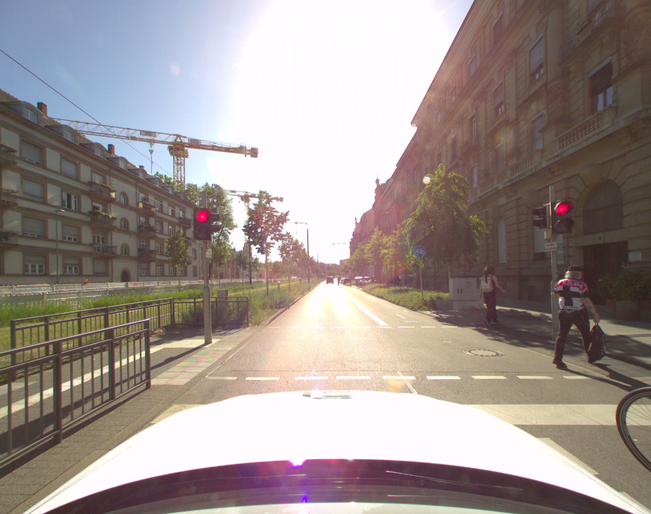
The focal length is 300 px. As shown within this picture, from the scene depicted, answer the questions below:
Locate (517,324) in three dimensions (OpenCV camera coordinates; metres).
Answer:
(5.86, 2.05, 9.16)

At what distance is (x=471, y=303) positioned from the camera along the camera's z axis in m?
14.2

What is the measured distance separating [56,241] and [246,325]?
28.7 m

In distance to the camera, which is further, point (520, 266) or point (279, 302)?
point (520, 266)

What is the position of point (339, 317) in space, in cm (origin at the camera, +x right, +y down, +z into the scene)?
(55, 236, 1169)

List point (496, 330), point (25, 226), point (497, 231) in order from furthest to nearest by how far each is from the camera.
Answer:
point (25, 226) → point (497, 231) → point (496, 330)

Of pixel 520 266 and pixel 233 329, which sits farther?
pixel 520 266

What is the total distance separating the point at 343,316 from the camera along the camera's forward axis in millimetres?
11992

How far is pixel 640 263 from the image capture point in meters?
10.1

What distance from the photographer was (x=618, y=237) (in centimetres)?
1115

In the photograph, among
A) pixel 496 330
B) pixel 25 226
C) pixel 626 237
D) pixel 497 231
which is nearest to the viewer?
pixel 496 330

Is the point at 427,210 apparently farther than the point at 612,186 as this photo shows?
Yes

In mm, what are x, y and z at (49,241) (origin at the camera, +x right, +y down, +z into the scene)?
(-24750, -1332, 27016)

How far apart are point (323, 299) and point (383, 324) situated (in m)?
11.9

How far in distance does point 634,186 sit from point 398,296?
37.1 feet

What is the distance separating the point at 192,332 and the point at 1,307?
35.3 ft

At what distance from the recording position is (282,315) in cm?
1243

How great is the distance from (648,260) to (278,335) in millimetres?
12049

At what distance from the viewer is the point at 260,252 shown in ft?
55.3

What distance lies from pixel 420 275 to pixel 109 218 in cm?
3646

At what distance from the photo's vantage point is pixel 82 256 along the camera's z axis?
30587mm

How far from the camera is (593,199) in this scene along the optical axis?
1258cm

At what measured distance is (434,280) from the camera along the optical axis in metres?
29.8
